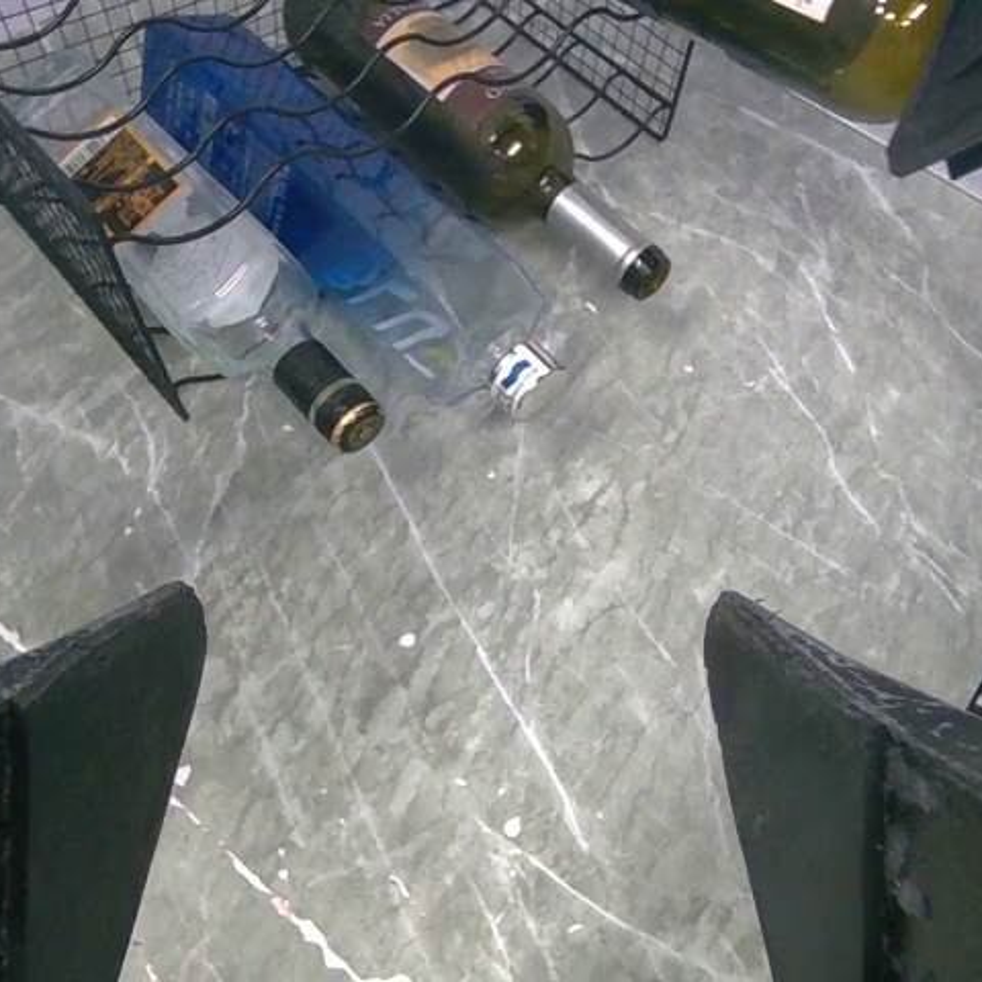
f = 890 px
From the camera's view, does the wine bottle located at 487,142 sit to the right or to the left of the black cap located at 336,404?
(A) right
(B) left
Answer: A
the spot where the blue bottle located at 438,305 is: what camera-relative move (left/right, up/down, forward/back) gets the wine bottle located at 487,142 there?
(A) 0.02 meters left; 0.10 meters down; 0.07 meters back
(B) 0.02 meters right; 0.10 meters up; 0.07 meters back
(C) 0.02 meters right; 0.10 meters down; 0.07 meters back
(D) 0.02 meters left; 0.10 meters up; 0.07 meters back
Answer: A
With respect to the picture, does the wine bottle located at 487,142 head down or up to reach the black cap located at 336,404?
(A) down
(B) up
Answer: A
